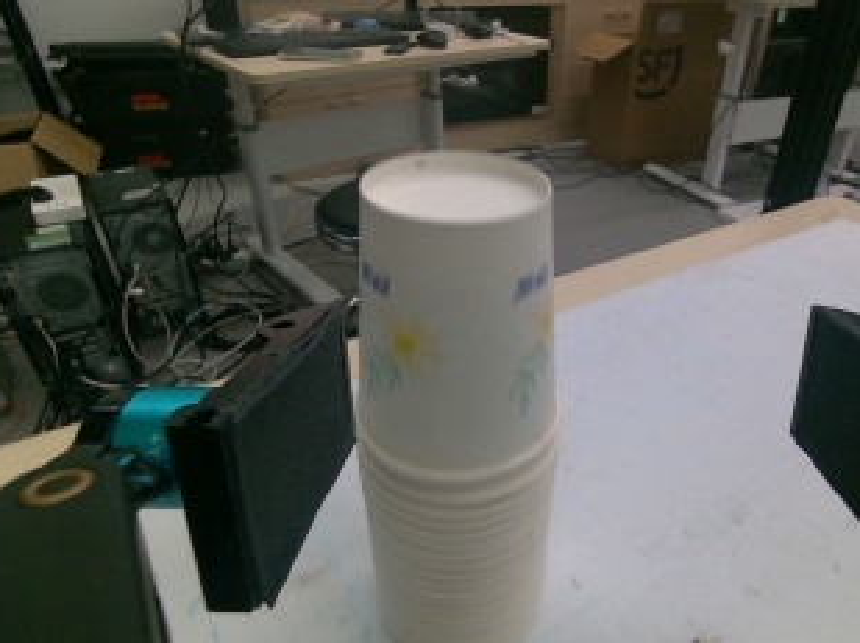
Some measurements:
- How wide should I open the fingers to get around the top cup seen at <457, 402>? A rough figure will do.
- 5 cm
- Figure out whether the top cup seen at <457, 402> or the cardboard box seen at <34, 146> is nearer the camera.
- The top cup
